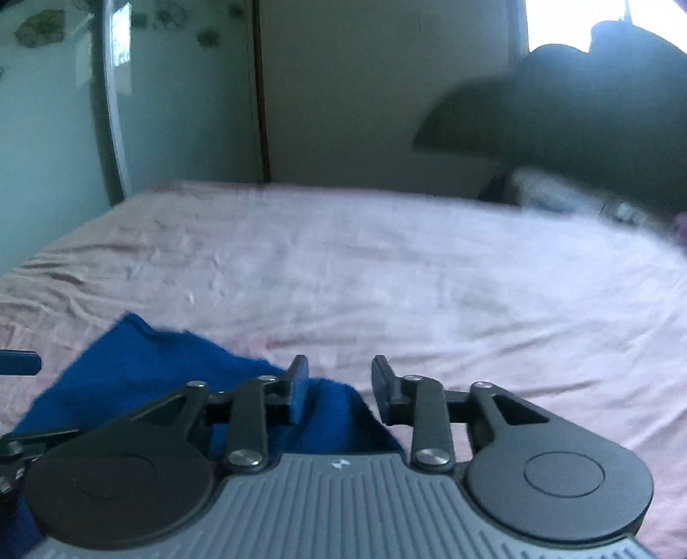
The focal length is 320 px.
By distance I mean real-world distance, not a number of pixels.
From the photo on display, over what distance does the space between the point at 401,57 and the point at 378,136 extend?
0.36 m

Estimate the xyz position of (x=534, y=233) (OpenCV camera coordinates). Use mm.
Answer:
(262, -74, 380)

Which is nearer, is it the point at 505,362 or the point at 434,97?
the point at 505,362

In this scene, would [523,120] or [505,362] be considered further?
[523,120]

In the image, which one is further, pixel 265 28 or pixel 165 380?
pixel 265 28

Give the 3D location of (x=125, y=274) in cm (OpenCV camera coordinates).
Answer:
(-26.3, -1.5, 32.5)

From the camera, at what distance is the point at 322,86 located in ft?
3.96

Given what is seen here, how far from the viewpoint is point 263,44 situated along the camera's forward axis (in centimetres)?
117.4

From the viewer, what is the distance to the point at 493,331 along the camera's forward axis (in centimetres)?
22.6

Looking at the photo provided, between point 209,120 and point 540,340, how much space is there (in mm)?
1316

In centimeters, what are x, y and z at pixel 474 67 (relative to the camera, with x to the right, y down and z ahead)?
(49.1, -82.2, 91.9)

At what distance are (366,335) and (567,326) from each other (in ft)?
0.57

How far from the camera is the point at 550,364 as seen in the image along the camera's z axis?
19.1cm

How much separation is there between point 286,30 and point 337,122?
21.28 inches

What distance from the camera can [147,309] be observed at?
26.7 centimetres

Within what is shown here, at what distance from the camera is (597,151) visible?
2.765ft

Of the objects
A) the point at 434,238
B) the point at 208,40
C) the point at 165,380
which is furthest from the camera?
the point at 208,40

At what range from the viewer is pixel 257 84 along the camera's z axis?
126.1cm

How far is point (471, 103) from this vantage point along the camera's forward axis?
998 millimetres

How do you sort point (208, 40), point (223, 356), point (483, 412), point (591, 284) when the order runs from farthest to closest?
point (208, 40) > point (591, 284) > point (223, 356) > point (483, 412)

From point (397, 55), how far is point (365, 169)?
0.53m

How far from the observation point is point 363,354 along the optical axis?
218mm

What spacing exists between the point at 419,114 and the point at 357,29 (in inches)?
18.23
